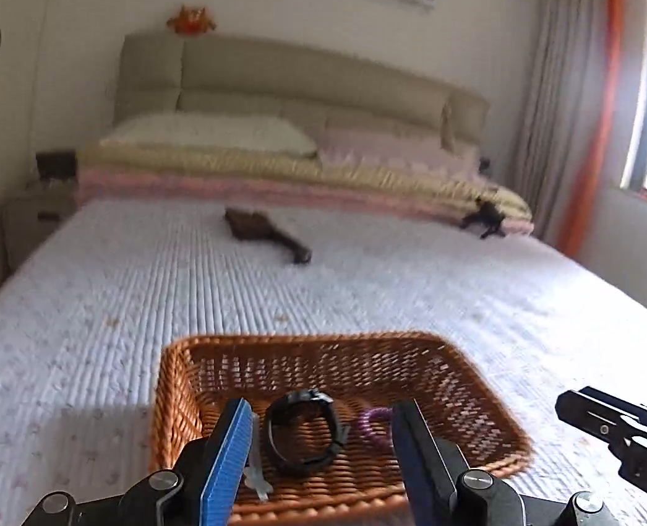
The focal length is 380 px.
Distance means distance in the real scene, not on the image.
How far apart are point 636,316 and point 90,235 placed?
146.1 centimetres

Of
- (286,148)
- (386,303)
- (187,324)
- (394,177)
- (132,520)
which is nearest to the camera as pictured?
(132,520)

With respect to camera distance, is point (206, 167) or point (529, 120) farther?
point (529, 120)

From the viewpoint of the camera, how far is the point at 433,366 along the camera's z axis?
0.39 metres

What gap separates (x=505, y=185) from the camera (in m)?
2.28

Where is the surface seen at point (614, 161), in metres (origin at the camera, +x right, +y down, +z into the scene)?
(1.585, -0.615, 1.604)

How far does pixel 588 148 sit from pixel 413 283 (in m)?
1.77

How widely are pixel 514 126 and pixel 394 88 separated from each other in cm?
94.6

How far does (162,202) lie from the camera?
994 millimetres

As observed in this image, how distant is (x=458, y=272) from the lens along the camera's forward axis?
843mm

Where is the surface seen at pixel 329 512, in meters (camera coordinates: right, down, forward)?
(0.003, 0.143, 0.187)

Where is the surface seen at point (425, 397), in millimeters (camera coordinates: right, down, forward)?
(109, 141, 377)

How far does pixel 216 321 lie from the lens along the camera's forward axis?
0.47 m

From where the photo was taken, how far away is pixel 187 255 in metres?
0.66

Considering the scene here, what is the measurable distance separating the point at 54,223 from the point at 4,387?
53.73 inches

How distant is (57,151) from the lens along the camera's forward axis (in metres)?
1.48

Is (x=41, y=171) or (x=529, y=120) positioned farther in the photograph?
(x=529, y=120)

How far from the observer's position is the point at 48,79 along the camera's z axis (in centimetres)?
135.1

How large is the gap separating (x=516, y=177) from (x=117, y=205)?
7.304 feet

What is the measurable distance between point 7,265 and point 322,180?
146.5 cm

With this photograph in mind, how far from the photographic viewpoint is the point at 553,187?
1924mm

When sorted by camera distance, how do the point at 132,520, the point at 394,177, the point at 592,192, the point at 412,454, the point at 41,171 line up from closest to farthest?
1. the point at 132,520
2. the point at 412,454
3. the point at 394,177
4. the point at 41,171
5. the point at 592,192

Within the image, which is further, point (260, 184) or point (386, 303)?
point (260, 184)
